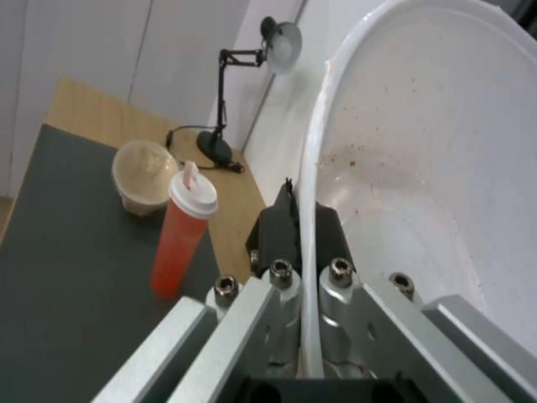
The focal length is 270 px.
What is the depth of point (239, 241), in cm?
80.7
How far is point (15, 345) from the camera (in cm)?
38.0
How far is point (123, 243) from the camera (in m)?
0.582
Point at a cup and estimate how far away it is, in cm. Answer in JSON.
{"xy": [191, 207], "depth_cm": 45.9}
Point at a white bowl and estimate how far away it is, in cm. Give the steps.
Location: (144, 168)
Opposite edges: (129, 211), (153, 142)
Apparent span = sqrt((153 - 129)^2 + (211 - 142)^2) = 73 px
Actual span: about 18.1 cm
Depth = focal length * actual span / apparent span = 270 * 18.1 / 73 = 66.9 cm
